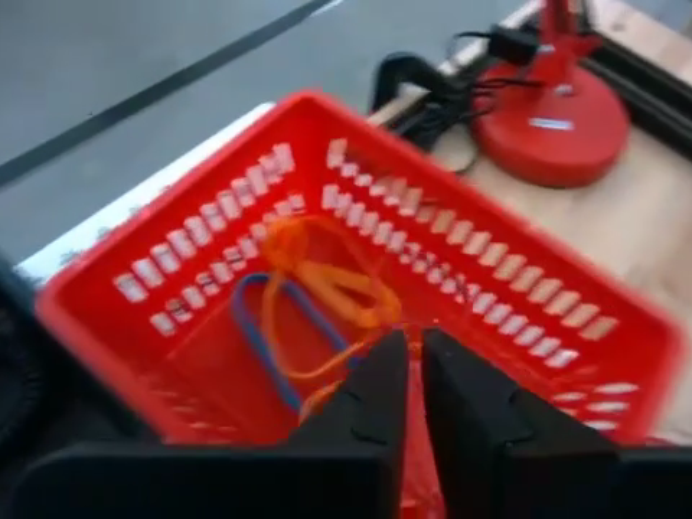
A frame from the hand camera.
Given the point at (511,418) and the point at (449,36), the farther one from the lens is the point at (449,36).
The estimated distance from the point at (535,327) to the point at (127,140) is 1586mm.
The scene depth at the point at (535,327) is 166mm.
By my estimate, the point at (166,417) is 117mm from the camera.
The point at (127,140) is more remote from the camera than the point at (437,400) by 1417mm.
